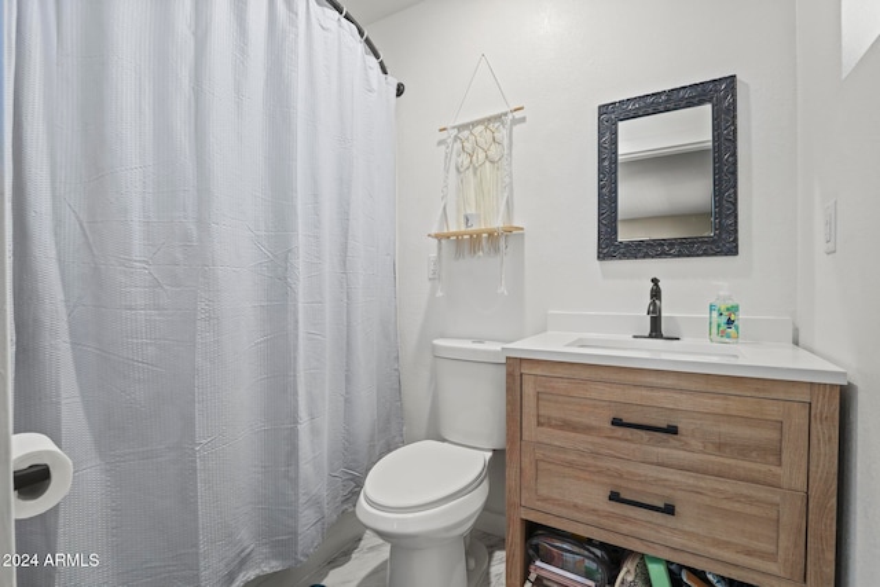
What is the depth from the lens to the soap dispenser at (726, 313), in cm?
132.2
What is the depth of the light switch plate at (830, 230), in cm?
102.1
